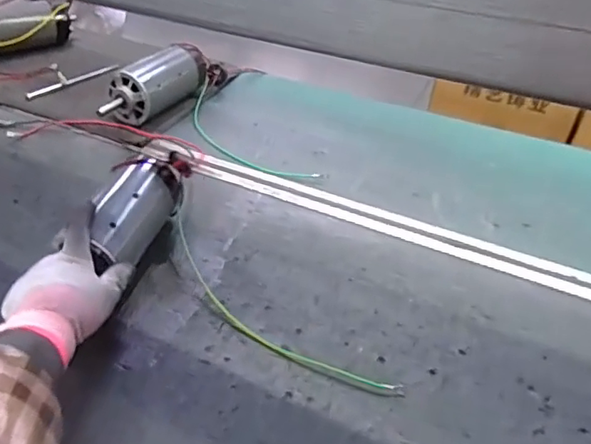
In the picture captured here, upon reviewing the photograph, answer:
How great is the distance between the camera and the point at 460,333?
566 millimetres

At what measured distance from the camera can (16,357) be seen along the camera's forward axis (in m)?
0.32

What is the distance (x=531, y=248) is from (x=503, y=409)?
0.23 metres

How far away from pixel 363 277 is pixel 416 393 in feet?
0.45

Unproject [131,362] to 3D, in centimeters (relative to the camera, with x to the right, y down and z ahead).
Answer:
(-14.6, 12.5, 48.8)

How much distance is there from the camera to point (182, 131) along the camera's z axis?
80.3 cm

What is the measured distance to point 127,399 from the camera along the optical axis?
45.8 cm

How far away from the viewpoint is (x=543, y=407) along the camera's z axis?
0.51 metres

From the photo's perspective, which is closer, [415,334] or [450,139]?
[415,334]

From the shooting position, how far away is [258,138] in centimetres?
81.5

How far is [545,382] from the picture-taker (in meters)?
0.53

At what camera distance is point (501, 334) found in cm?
57.0

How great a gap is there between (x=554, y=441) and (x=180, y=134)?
0.56m

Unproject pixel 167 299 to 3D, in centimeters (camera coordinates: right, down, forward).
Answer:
(-13.0, 7.8, 55.7)

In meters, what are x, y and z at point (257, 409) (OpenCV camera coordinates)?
(-0.033, 0.154, 0.471)

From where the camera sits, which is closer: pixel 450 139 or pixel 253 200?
pixel 253 200

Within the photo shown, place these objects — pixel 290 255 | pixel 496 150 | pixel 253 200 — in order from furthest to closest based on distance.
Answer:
pixel 496 150 → pixel 253 200 → pixel 290 255

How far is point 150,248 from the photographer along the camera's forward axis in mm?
597

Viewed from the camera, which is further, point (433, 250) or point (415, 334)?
point (433, 250)

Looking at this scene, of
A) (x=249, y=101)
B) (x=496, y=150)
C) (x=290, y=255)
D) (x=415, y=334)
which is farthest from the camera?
(x=249, y=101)

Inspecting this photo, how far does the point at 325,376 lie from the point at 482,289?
0.20 m

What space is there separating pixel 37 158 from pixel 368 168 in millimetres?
448

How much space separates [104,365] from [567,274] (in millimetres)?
480
